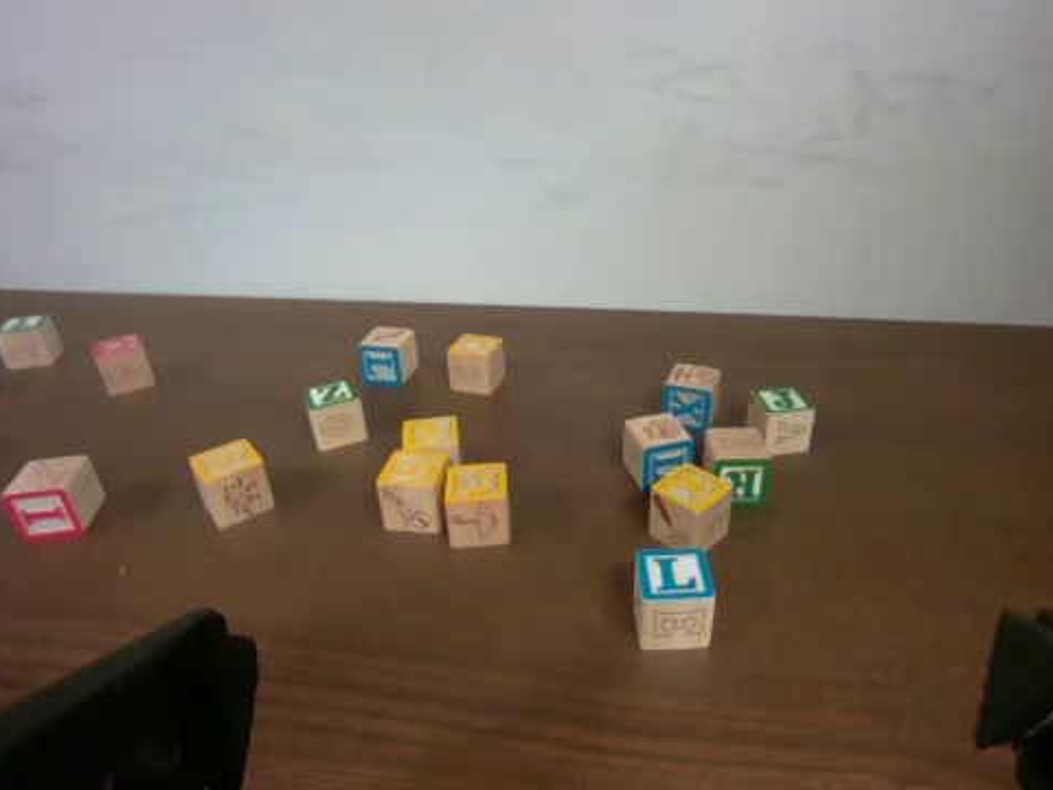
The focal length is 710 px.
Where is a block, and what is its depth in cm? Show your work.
Position in the image: (674, 589)
Edges: (674, 549), (674, 648)
Size in pixels = 648 - 549 = 99 px
Real size ≈ 4.2 cm
Depth = focal length × real size / size in pixels = 710 × 4.2 / 99 = 30.1 cm
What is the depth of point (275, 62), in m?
0.557
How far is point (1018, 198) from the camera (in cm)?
55.0
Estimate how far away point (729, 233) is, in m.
0.587
